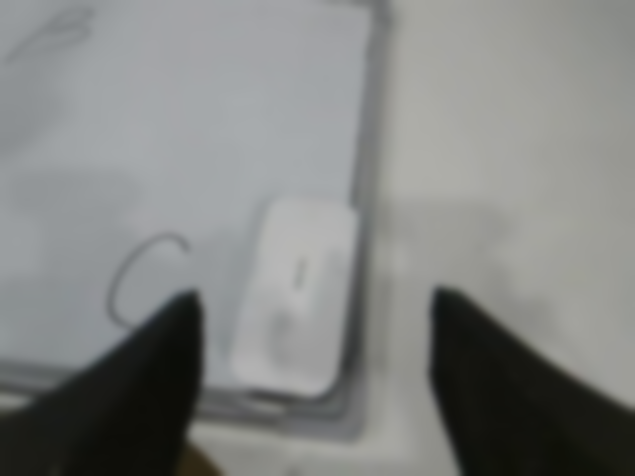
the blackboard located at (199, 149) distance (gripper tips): 12 inches
